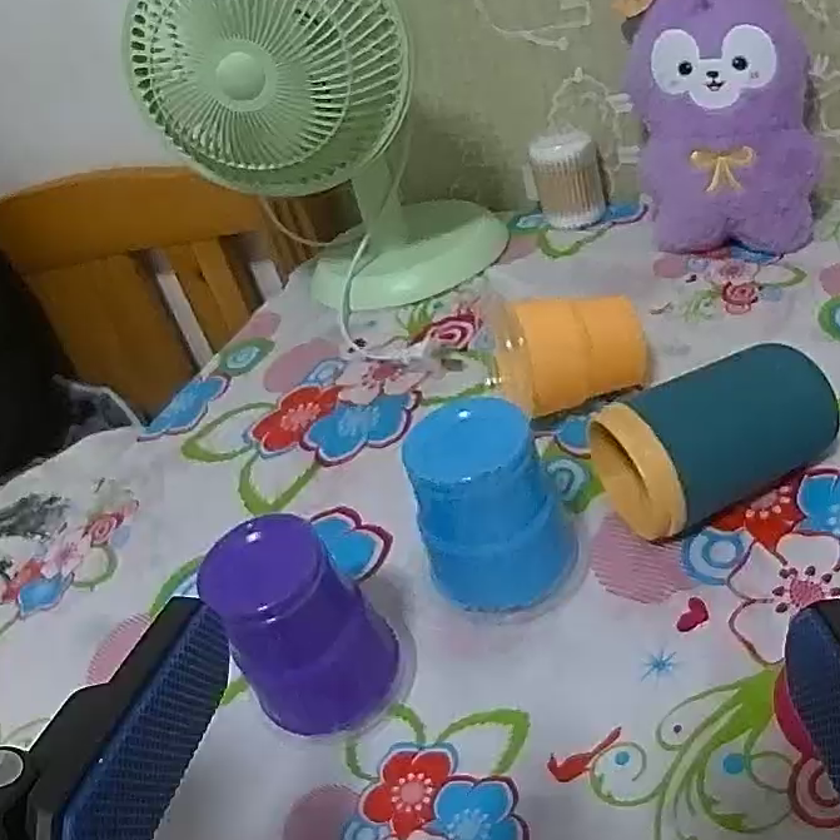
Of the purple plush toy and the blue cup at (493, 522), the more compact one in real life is the blue cup.
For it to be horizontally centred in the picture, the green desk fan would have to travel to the right.
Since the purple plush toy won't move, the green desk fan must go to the right in the image to meet it.
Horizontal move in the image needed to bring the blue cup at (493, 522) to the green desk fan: left.
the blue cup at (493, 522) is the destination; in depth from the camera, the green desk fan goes closer
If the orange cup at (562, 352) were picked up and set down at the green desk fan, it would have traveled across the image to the left.
